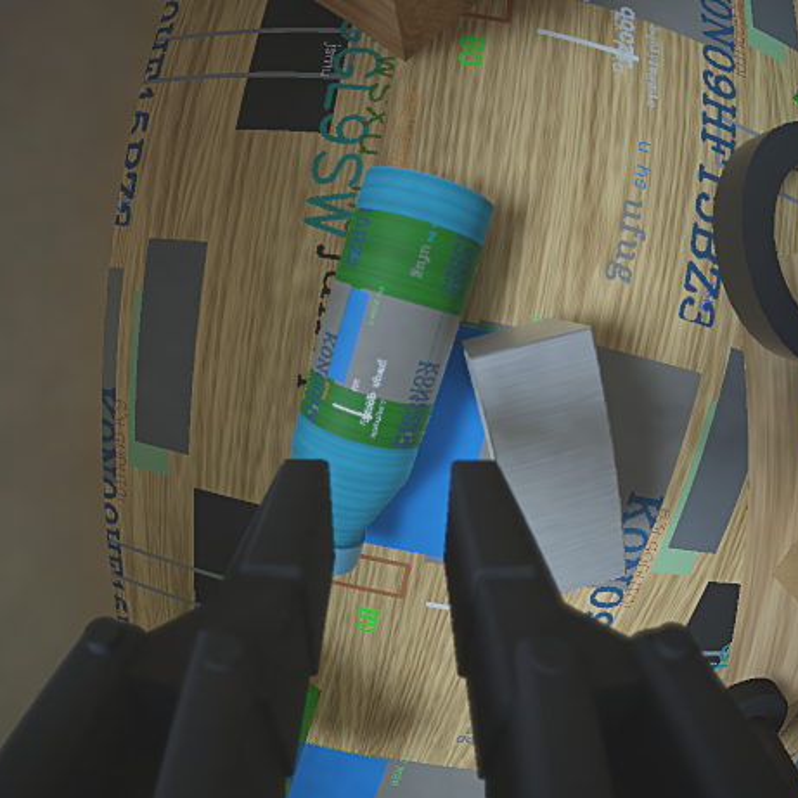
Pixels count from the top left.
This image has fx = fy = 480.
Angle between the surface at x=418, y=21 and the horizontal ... 90°
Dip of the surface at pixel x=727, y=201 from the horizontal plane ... 90°
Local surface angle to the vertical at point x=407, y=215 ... 84°
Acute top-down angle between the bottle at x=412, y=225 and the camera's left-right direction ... 73°
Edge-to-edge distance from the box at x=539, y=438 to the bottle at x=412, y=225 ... 0.4 cm
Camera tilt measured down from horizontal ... 77°
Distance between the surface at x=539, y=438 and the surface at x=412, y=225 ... 7.6 cm
